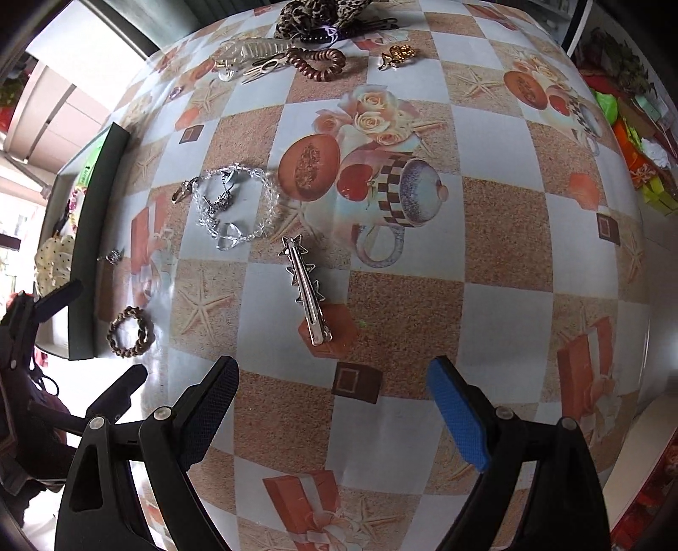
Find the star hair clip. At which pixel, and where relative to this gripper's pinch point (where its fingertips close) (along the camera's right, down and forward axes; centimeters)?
[306, 286], offset (-1.5, -3.8, 0.7)

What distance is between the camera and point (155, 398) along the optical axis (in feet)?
0.524

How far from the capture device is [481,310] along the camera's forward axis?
12.3 cm

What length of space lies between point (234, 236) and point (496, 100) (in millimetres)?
219

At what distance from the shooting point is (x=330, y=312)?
0.140 m

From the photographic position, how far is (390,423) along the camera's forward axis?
0.414 ft

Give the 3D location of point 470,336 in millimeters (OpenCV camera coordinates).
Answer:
(73, 25, 123)

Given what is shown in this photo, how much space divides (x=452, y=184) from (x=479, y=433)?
130 mm

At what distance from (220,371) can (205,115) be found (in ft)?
0.745

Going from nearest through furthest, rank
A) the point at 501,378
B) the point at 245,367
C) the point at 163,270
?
the point at 501,378 → the point at 245,367 → the point at 163,270

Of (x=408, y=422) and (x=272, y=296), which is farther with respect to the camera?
(x=272, y=296)

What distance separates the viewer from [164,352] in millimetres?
161

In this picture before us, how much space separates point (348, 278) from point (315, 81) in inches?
6.51

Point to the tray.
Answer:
[98, 237]

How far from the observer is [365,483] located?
0.124 metres

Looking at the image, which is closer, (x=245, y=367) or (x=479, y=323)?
(x=479, y=323)

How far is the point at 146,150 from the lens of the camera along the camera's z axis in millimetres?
198

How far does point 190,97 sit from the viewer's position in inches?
7.65

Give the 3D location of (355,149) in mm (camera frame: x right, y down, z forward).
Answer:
(15, -88, 148)
